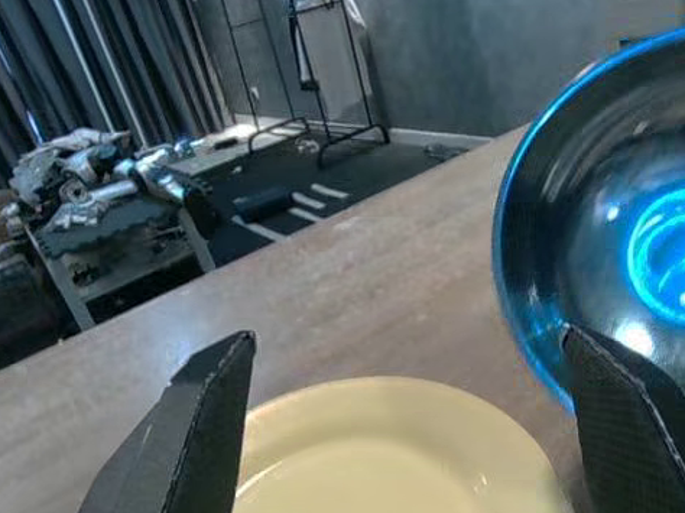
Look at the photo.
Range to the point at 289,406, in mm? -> 295 millimetres
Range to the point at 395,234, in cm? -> 48.9 centimetres
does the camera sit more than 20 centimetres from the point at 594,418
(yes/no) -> no
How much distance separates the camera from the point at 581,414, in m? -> 0.100 metres
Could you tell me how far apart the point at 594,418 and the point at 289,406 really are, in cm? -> 21.8 centimetres
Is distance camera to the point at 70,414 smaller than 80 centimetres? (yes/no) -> yes
